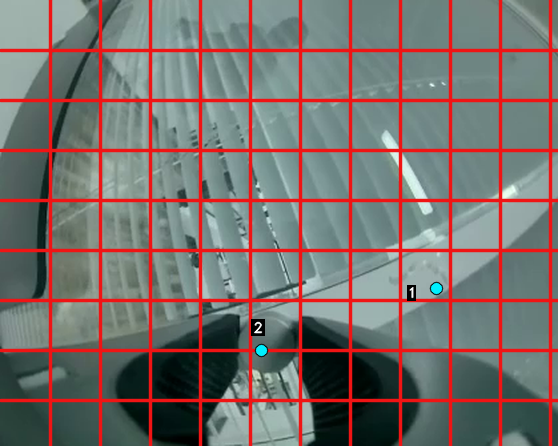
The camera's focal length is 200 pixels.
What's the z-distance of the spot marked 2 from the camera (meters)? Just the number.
0.100
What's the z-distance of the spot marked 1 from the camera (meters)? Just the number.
0.117
